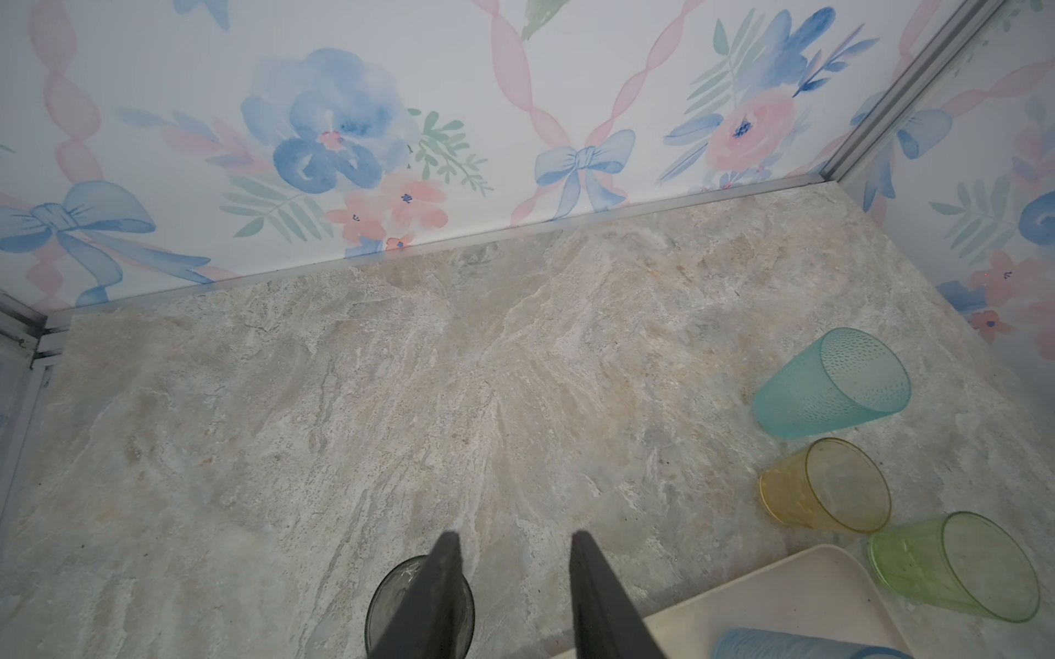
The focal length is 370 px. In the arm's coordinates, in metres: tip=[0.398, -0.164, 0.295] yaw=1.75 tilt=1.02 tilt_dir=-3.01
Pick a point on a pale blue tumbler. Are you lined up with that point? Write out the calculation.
Pale blue tumbler: pixel (840, 374)
Spot straight below the gripper: (497, 567)
Offset right in the picture ≈ 0.302 m
Offset up in the picture ≈ 0.135 m
Picture right, in the arm's axes = (cos(yaw), sin(yaw)) = (cos(1.75), sin(1.75)) = (-0.178, 0.984)
Picture up, in the arm's axes = (-sin(yaw), cos(yaw)) = (-0.984, -0.178)
Move = offset right × picture right + offset up × picture up = 0.302 × (-0.178, 0.984) + 0.135 × (-0.984, -0.178) = (-0.187, 0.273) m
Goal = tip + move = (0.398, -0.164) + (-0.187, 0.273) = (0.211, 0.109) m
Distance to move = √((-0.187)² + 0.273²) = 0.331 m
Lined up (within 0.02 m)? 0.331 ≥ 0.02, so no
